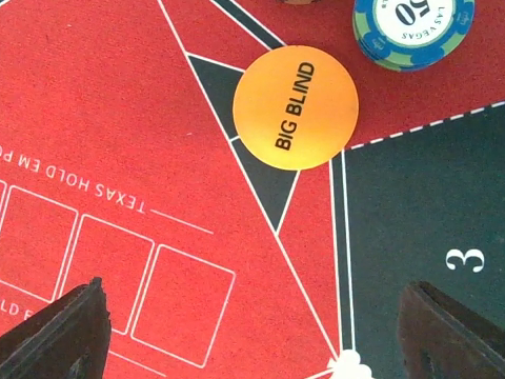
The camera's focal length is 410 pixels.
Project the fingertip-to-orange button at pixel (x=295, y=107) vector onto the approach axis: how long is it? -> Still 81 mm.
How far to the side of the end effector does the orange button at pixel (x=295, y=107) lie? -> That's 17 mm to the right.
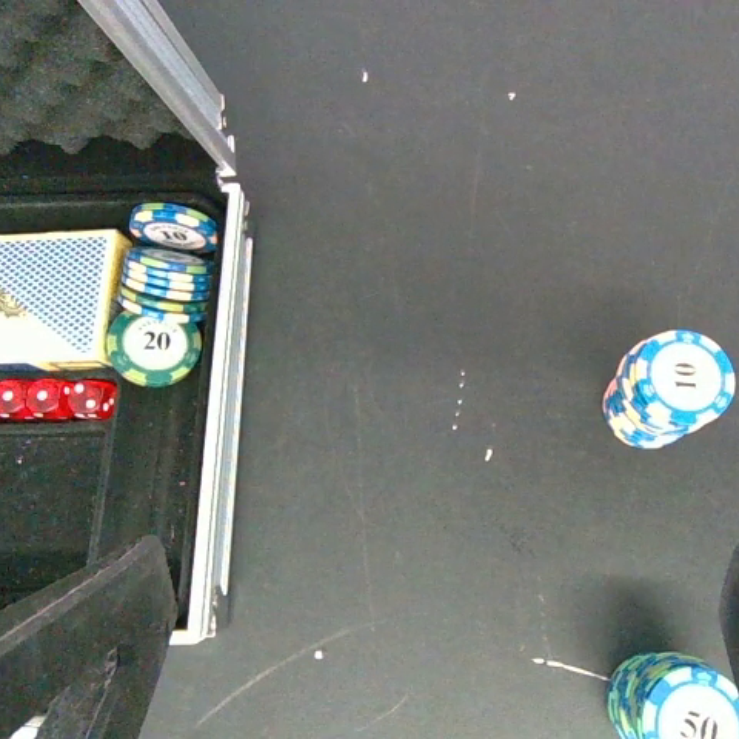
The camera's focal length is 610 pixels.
Project the fingertip-to-case at pixel (x=228, y=385) vector onto the approach axis: how long is it? -> Still 169 mm.
How far to the side of the end effector does the case at pixel (x=228, y=385) lie? -> That's 100 mm to the left.
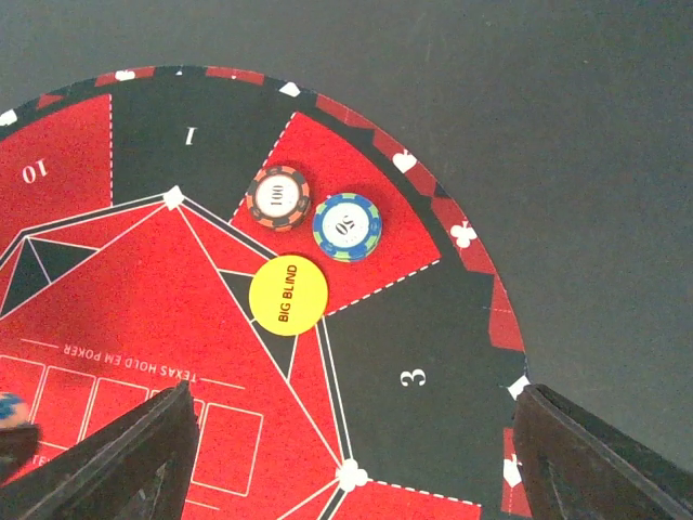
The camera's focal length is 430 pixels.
Project the fingertip-to-blue chip at pixel (x=347, y=226) vector onto the approach axis: how long is it? -> Still 162 mm.
How far to the side of the end effector does the blue chip at pixel (x=347, y=226) lie? -> That's 3 mm to the left.
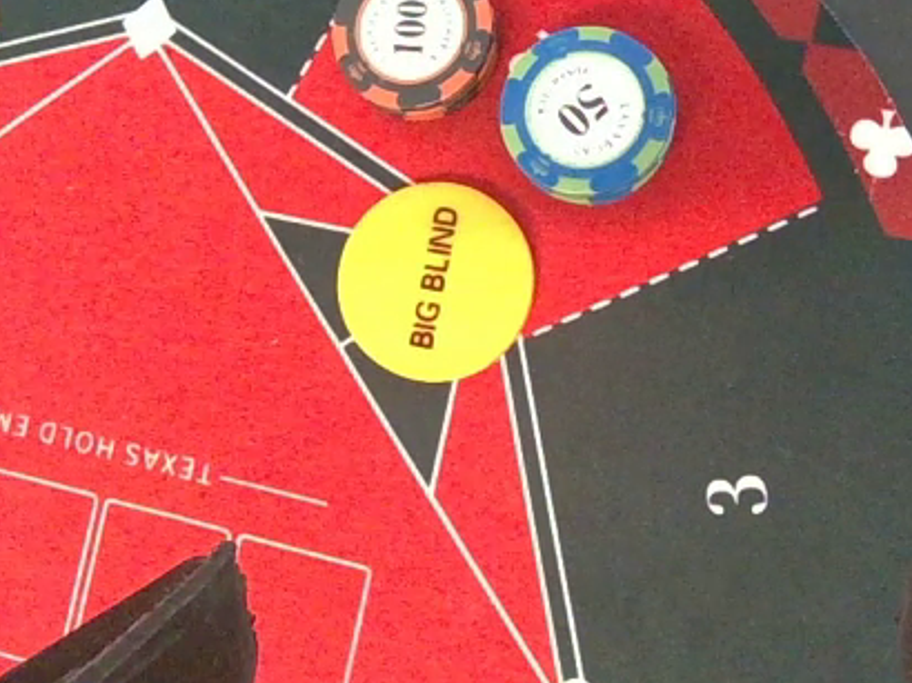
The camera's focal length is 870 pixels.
Project the fingertip-to-yellow disc at pixel (x=434, y=279) vector onto the approach axis: how long is it? -> Still 119 mm.
How far to the side of the end effector does the yellow disc at pixel (x=434, y=279) lie? -> That's 33 mm to the left.
